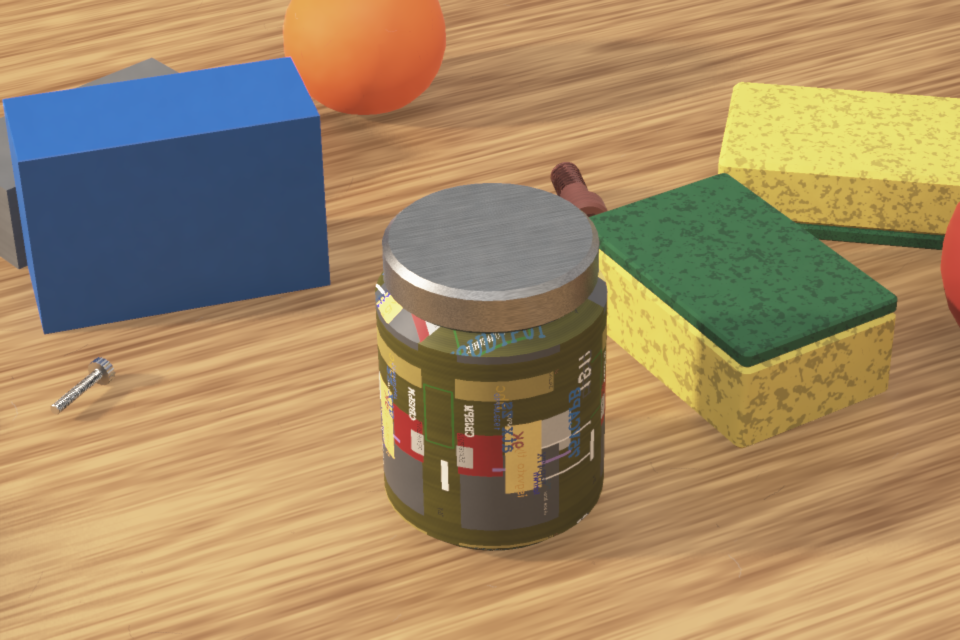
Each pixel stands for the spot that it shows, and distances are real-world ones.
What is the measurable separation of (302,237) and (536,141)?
0.143 m

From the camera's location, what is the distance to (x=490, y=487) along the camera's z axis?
0.682m

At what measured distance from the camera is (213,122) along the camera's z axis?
2.584 ft

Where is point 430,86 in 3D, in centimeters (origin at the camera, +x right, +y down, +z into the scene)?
(-2.1, -10.1, 96.1)

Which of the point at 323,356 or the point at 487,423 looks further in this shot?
the point at 323,356

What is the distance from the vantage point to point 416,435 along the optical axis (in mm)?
682

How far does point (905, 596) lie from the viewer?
683 mm

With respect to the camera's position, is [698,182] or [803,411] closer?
[803,411]

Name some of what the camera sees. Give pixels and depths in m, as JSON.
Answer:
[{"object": "jar", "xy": [492, 365], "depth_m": 0.656}, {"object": "block", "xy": [169, 192], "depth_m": 0.791}]

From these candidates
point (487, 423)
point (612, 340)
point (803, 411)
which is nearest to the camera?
point (487, 423)

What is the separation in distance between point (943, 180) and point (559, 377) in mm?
232

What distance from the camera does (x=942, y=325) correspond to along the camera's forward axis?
0.804 metres

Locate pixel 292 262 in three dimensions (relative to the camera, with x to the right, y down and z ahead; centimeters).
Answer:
(-6.9, -2.1, 82.1)

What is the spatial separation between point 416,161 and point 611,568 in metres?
0.264

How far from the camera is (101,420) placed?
30.09 inches

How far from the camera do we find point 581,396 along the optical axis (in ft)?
2.225

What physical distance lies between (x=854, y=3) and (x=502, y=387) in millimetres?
429

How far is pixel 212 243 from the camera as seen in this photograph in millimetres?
807
